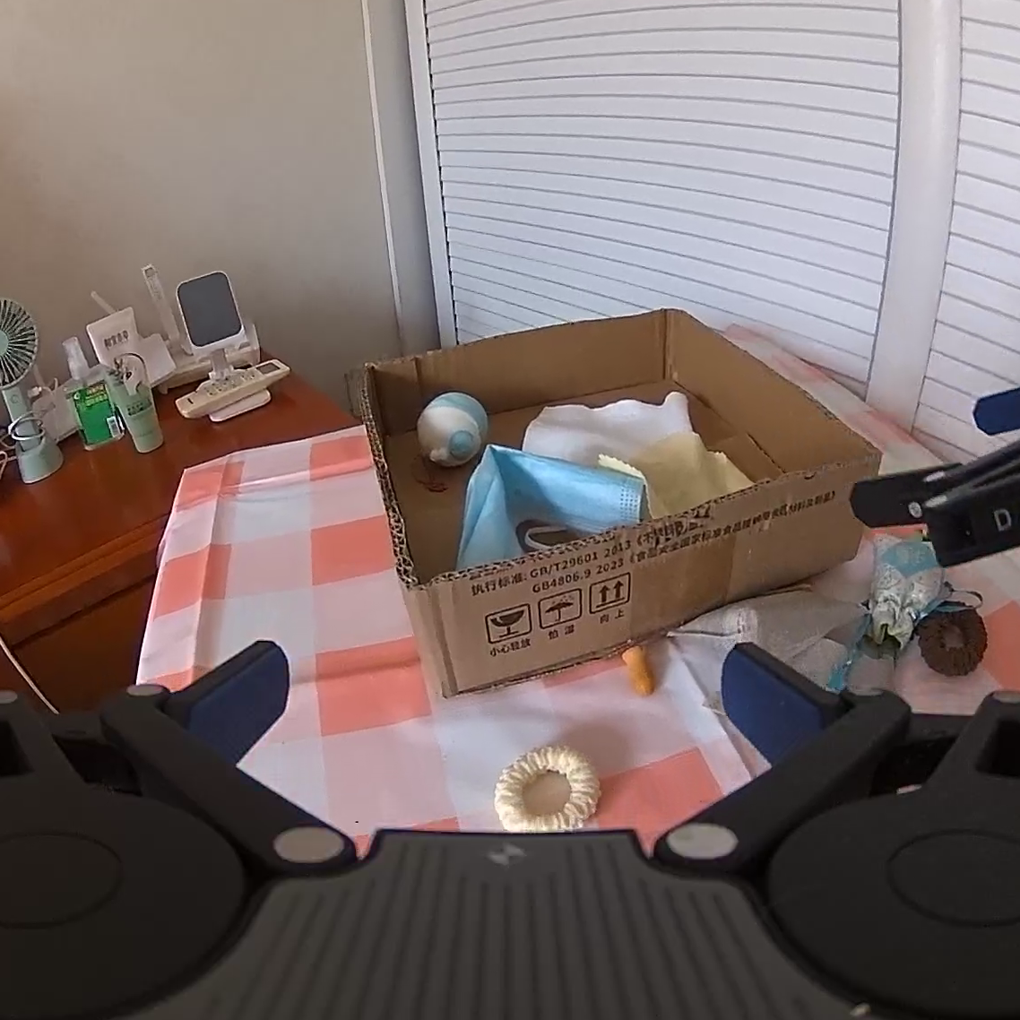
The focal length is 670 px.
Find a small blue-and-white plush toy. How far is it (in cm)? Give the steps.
Pixel: (455, 419)
Endpoints: (452, 392), (452, 466)
Size in pixels = 466 - 392 = 74 px
Real size ≈ 4.8 cm
Distance = focal length × real size / size in pixels = 670 × 4.8 / 74 = 43.5 cm
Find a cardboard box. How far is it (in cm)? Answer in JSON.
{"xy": [590, 598], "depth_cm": 29.1}
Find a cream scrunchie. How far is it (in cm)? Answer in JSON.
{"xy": [555, 759], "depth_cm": 26.3}
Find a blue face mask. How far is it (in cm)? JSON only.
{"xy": [530, 513], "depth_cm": 36.6}
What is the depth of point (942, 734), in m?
0.071
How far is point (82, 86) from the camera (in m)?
0.611
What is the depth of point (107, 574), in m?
0.512
